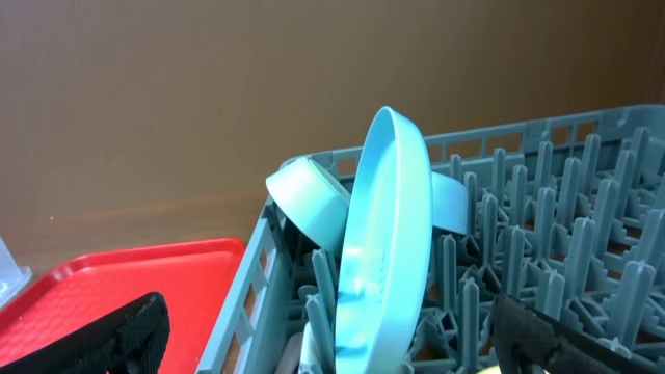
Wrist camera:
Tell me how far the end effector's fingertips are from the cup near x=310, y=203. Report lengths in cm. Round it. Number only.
23
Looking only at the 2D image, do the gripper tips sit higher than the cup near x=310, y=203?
no
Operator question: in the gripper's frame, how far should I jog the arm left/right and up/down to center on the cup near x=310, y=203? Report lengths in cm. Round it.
2 left / 8 down
